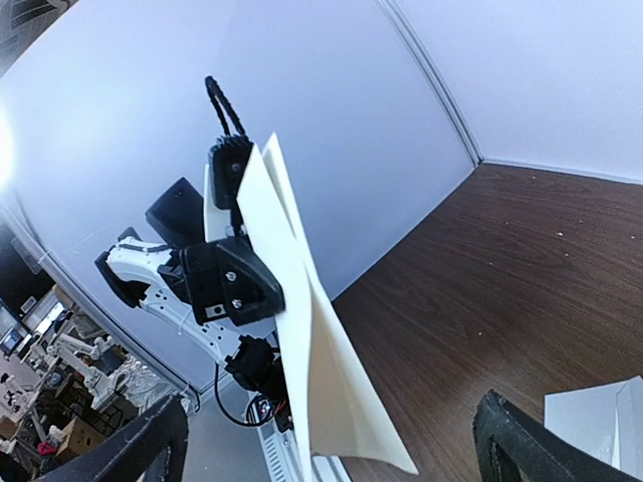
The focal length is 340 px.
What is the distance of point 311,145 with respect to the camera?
75.0 centimetres

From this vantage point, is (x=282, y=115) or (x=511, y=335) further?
(x=282, y=115)

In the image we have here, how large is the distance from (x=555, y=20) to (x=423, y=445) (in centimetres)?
71.2

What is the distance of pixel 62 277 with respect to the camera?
60.6 centimetres

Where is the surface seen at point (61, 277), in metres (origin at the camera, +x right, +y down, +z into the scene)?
(-0.596, 0.087, 0.605)

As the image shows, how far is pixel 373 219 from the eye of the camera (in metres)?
0.846

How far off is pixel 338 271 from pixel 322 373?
68.3 centimetres

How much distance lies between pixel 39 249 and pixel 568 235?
1.067 m

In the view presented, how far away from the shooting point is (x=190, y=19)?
1.932 ft

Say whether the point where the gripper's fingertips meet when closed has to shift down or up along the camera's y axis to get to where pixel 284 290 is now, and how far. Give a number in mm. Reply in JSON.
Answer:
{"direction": "up", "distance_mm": 25}

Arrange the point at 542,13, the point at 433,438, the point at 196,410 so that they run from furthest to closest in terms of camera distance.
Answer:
the point at 196,410 → the point at 542,13 → the point at 433,438

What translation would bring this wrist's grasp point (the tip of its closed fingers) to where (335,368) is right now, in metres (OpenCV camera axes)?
(0.003, 0.009, 0.069)

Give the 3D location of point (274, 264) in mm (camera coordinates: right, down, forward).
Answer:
(-30, 15, 196)

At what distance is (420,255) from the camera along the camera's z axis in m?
0.725

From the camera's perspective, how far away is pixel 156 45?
58.0 cm

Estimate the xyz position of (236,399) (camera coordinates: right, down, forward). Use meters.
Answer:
(-0.204, 0.364, 0.700)

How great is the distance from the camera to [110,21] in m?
0.525

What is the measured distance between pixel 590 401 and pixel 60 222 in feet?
3.192

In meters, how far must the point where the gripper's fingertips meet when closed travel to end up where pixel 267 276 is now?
0.120

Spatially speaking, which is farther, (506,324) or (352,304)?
(352,304)

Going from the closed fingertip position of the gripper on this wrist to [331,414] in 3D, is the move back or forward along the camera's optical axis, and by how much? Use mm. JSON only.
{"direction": "forward", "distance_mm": 73}

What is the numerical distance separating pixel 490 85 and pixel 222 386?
0.969 metres

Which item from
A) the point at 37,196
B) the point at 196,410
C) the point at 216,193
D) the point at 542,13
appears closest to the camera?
the point at 216,193

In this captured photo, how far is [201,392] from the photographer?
78.6 centimetres

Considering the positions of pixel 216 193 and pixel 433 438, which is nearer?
pixel 216 193

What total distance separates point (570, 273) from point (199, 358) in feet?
2.671

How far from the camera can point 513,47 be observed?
53.8cm
